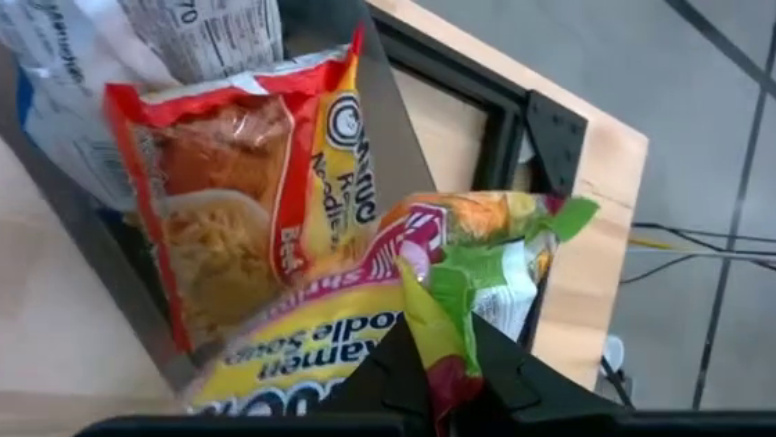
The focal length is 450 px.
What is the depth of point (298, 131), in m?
0.168
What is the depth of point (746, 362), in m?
2.301
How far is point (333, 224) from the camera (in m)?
0.200
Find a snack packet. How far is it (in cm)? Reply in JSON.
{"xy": [244, 146], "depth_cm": 15.4}
